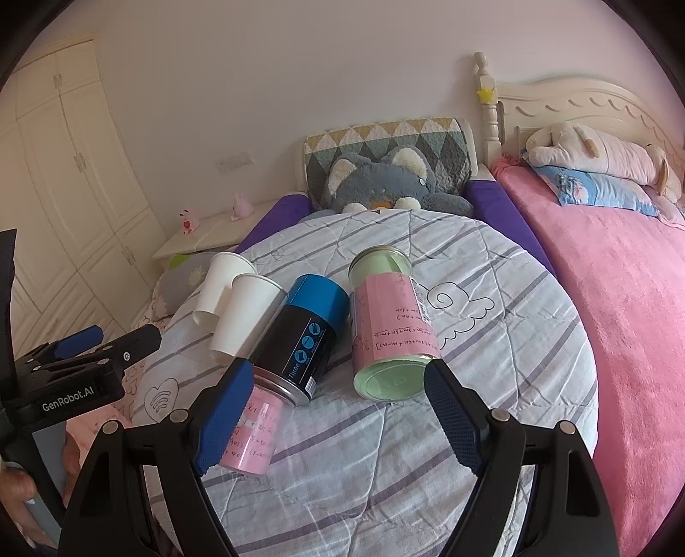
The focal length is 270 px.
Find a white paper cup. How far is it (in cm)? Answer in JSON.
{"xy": [227, 265], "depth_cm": 30.7}
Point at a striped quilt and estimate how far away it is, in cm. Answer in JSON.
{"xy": [362, 478], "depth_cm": 15.5}
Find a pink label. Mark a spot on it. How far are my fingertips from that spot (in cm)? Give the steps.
Where the fingertips would meet: at (339, 366), depth ~ 12.9 cm
Pink label: at (391, 321), depth ~ 18.2 cm
Ahead = object depth - fingertip depth = 18.2 - 12.9 = 5.3 cm
Right of the fingertips ~ 3.6 cm
Down from the fingertips ~ -1.7 cm
Total distance = sqrt(ahead**2 + right**2 + down**2) = sqrt(5.3**2 + 3.6**2 + (-1.7)**2) = 6.6 cm
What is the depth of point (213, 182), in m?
1.371
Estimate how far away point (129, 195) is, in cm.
139.8
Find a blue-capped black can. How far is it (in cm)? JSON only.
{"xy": [291, 354], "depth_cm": 19.4}
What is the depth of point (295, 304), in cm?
22.6
